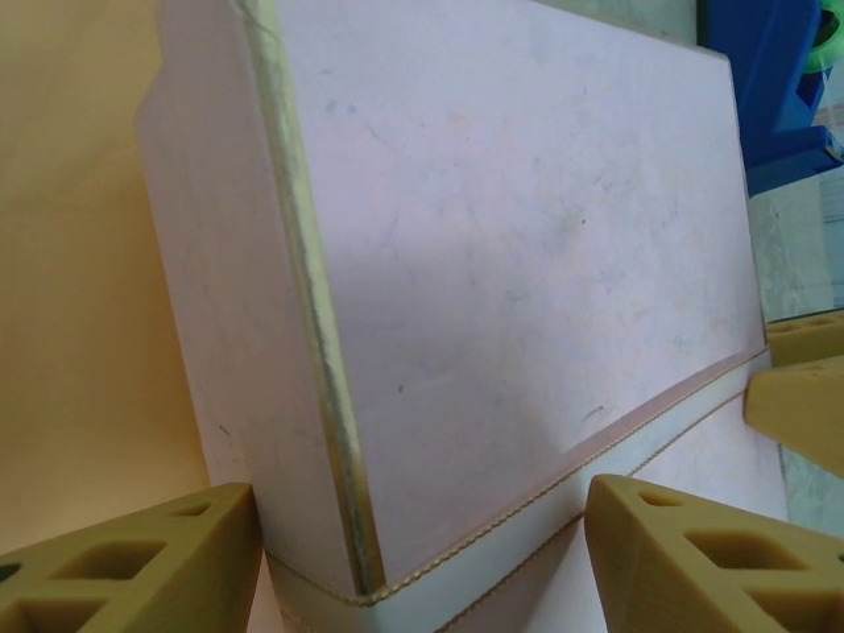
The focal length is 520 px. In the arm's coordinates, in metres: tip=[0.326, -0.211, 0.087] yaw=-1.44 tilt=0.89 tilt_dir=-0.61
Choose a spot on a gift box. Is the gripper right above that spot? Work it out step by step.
Gift box: pixel (452, 230)
Where the gripper would land: (421, 500)
Error right in the picture ≈ -0.010 m (measured parallel to the ground, though from here the point appears right of the landing spot)
Error up in the picture ≈ 0.044 m
Picture right, in the arm's axes = (cos(yaw), sin(yaw)) = (cos(-1.44), sin(-1.44)) = (0.130, -0.991)
Picture up, in the arm's axes = (-sin(yaw), cos(yaw)) = (0.991, 0.130)
Move = error right · picture right + error up · picture up = -0.010 · (0.130, -0.991) + 0.044 · (0.991, 0.130) = (0.042, 0.016) m
New position = tip + move = (0.326, -0.211) + (0.042, 0.016) = (0.368, -0.195) m
Distance to move = √(0.042² + 0.016²) = 0.045 m
Lined up (within 0.02 m)? 0.045 ≥ 0.02, so no
